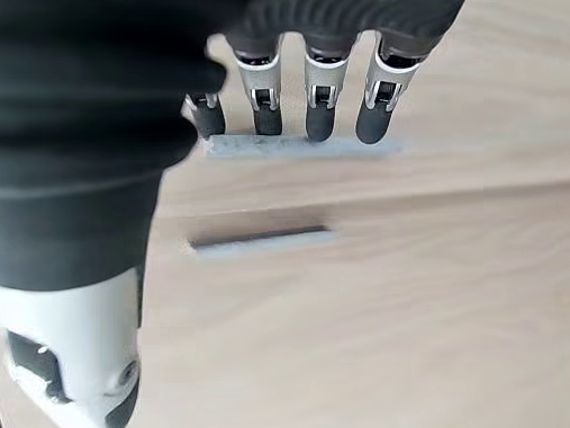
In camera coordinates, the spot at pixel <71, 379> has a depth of 6 cm.
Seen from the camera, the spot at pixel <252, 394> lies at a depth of 31 cm.
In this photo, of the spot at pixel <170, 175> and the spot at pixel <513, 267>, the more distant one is the spot at pixel <513, 267>.
